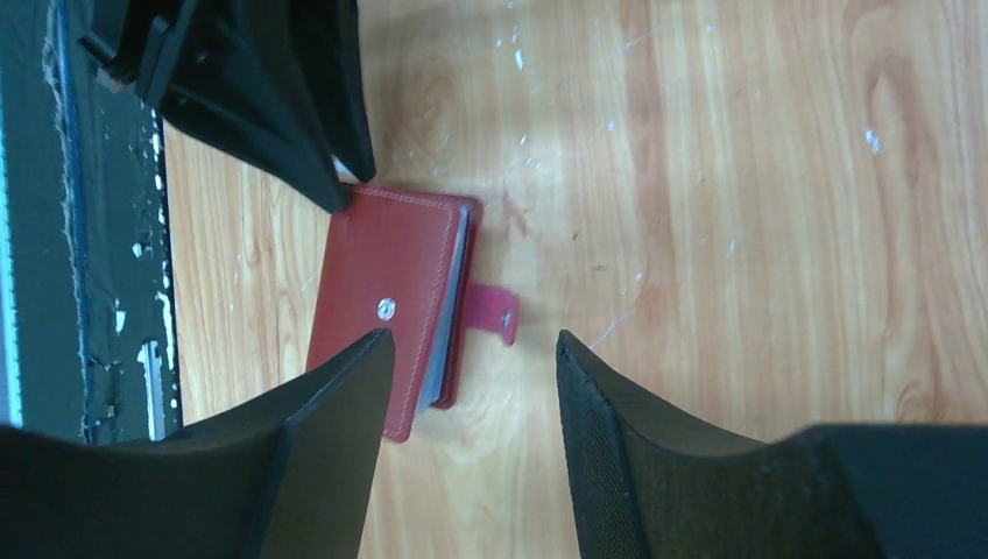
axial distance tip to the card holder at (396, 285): 2.2 in
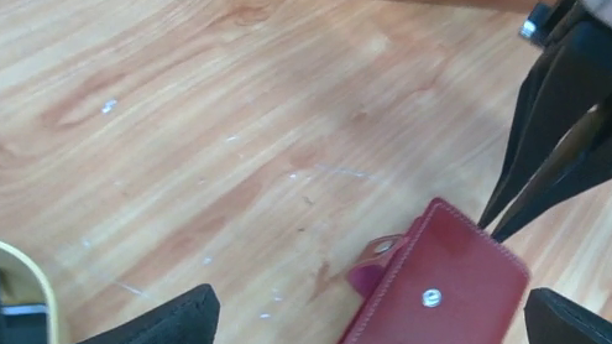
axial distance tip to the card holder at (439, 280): 2.9 in
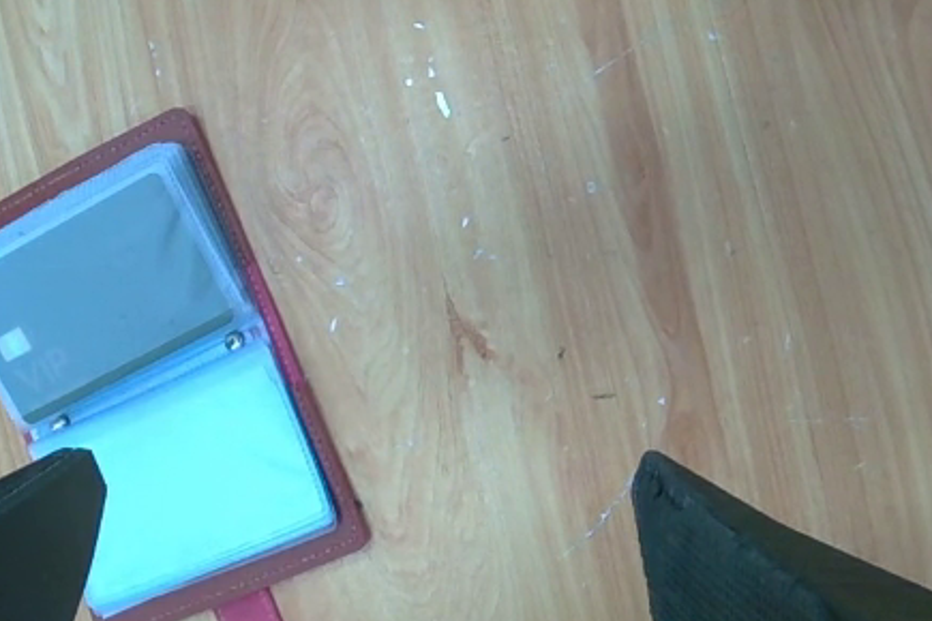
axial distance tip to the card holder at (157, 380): 4.4 in
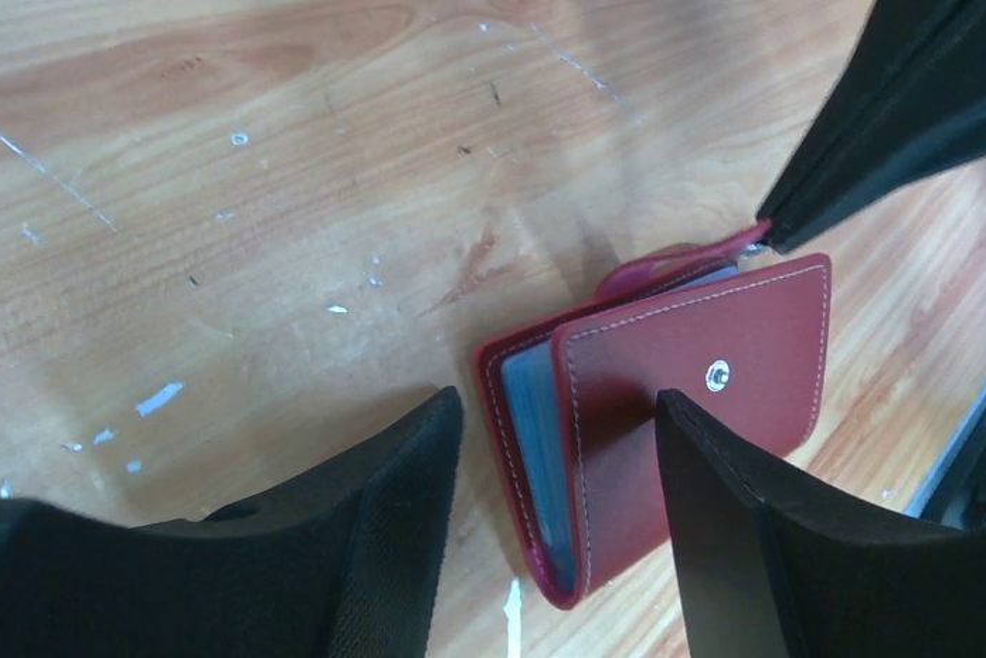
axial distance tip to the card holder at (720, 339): 0.9 in
